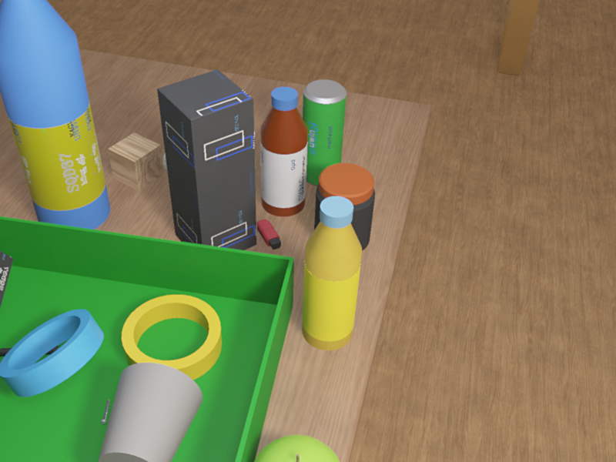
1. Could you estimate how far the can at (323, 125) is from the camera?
884 millimetres
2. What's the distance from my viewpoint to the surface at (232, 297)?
795 millimetres
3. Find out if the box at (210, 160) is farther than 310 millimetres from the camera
Yes
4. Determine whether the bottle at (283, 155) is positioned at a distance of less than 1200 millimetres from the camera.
Yes
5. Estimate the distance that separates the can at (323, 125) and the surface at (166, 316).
302 millimetres
